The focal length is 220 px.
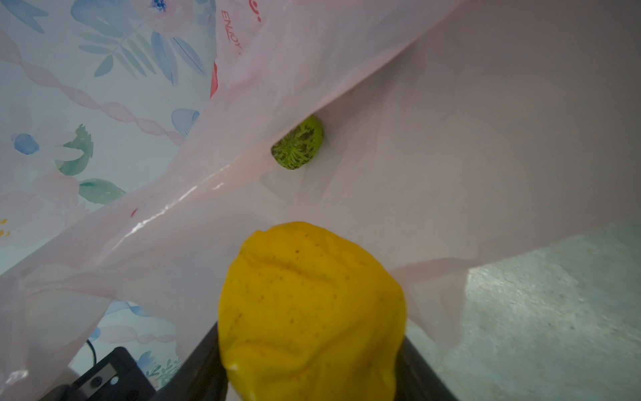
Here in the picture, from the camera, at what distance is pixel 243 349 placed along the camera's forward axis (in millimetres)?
67

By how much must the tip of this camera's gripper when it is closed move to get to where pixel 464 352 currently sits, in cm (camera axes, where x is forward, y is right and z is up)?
(11.7, 15.3, -8.3)

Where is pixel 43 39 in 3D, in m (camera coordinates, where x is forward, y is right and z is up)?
(0.360, -0.417, 0.244)

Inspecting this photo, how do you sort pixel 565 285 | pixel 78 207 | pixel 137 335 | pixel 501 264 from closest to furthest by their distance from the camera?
1. pixel 565 285
2. pixel 501 264
3. pixel 78 207
4. pixel 137 335

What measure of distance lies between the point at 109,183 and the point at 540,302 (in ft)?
2.059

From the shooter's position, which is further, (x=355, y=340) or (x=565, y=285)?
(x=565, y=285)

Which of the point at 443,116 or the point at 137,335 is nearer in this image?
the point at 443,116

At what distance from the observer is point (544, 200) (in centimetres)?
14.6

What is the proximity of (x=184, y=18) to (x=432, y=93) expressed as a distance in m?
0.534

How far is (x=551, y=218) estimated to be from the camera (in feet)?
0.478

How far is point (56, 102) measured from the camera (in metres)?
0.381

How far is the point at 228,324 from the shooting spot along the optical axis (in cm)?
7.3

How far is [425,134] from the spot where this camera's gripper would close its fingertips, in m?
0.178

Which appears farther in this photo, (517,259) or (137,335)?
(137,335)

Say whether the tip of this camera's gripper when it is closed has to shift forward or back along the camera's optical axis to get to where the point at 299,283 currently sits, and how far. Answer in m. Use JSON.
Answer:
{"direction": "back", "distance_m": 0.025}

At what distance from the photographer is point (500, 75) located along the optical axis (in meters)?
0.148

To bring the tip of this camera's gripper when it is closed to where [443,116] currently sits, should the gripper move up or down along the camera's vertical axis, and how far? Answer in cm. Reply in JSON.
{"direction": "up", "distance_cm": 11.3}

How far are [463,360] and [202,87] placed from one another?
624mm

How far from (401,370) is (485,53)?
0.189m

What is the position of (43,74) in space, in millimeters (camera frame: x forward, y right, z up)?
(366, -424, 194)

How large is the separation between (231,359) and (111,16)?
58.5 centimetres

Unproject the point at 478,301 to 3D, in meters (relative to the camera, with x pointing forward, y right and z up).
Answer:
(0.191, 0.149, -0.080)

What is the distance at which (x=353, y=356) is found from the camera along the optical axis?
2.45 inches

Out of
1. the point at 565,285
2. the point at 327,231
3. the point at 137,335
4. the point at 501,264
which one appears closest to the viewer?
the point at 327,231

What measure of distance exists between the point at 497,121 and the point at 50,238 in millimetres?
653

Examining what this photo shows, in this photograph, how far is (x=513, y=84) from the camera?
0.144 metres

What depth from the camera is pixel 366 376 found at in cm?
6.4
